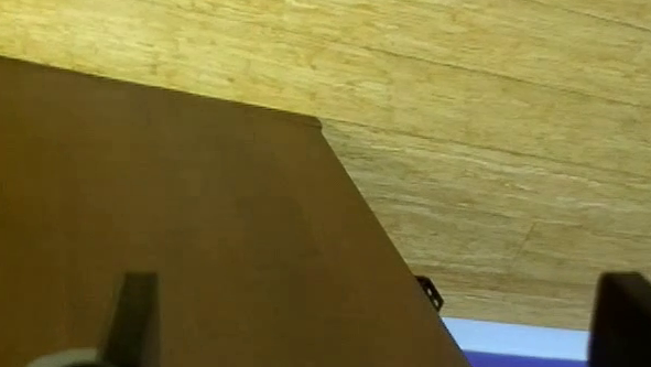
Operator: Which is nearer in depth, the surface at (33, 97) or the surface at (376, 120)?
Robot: The surface at (33, 97)
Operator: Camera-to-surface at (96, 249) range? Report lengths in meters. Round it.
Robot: ~0.8 m
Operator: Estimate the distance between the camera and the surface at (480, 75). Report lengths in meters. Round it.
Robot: ~1.5 m
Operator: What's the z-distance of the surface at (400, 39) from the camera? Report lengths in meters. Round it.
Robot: ~1.4 m
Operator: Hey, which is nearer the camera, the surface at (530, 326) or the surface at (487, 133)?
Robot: The surface at (487, 133)
